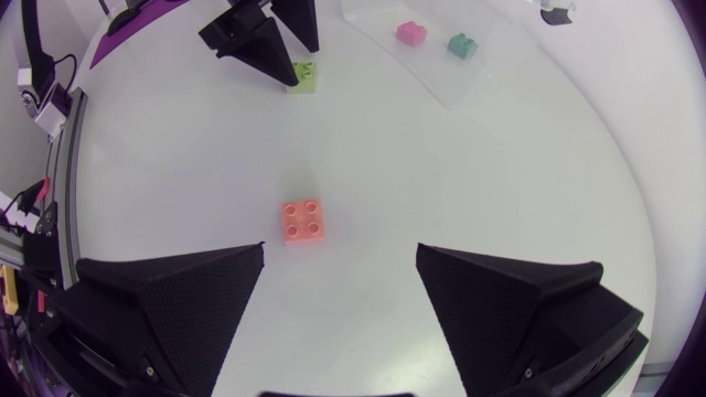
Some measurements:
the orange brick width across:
0.03 metres
